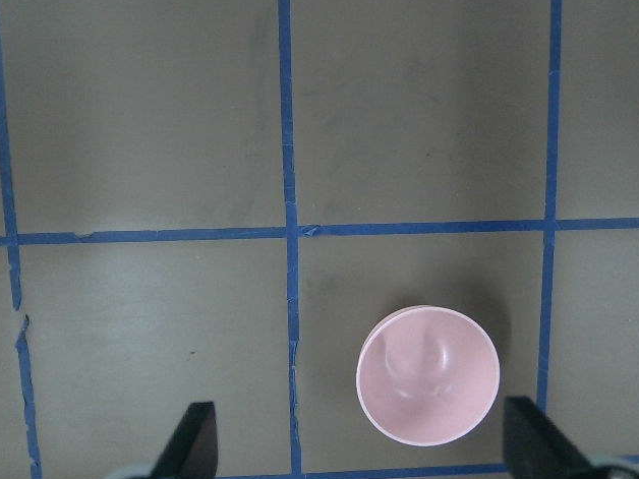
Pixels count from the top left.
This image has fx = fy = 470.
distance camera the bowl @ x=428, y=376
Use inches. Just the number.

17.2

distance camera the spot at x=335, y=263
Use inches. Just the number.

16.7

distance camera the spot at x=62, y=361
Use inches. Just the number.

16.7

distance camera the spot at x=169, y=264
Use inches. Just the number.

16.4

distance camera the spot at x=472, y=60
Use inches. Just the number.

16.0

